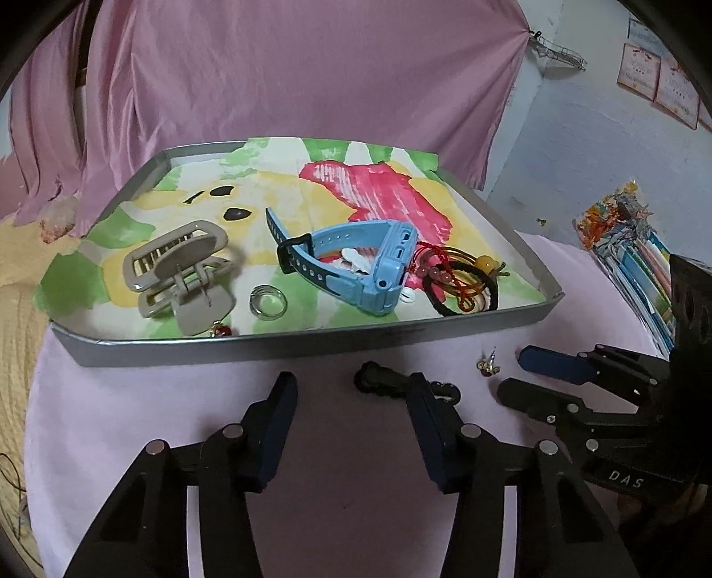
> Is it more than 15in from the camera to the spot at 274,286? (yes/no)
No
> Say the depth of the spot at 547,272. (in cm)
19.6cm
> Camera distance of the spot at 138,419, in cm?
9.1cm
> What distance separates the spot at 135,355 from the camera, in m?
0.094m
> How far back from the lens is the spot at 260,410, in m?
0.085m
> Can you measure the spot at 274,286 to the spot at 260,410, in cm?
8.8cm
